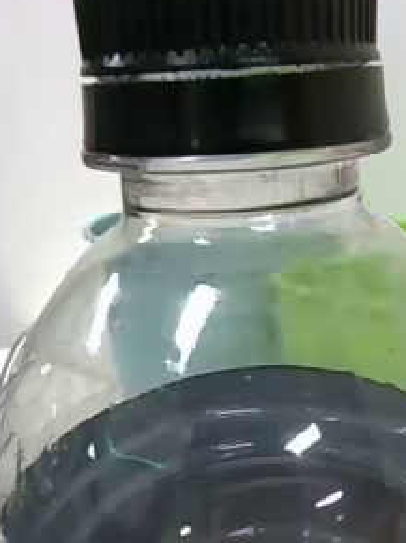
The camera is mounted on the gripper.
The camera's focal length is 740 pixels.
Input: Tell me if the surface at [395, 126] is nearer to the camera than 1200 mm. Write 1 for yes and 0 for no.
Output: 1
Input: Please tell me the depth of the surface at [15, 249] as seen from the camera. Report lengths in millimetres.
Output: 897 mm.
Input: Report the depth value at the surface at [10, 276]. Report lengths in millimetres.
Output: 925 mm.
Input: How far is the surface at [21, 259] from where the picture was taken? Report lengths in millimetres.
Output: 894 mm.
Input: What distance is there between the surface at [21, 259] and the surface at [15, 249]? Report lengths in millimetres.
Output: 13 mm.
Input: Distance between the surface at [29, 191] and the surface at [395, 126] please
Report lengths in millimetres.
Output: 477 mm.
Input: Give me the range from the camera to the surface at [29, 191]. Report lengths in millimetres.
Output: 843 mm.
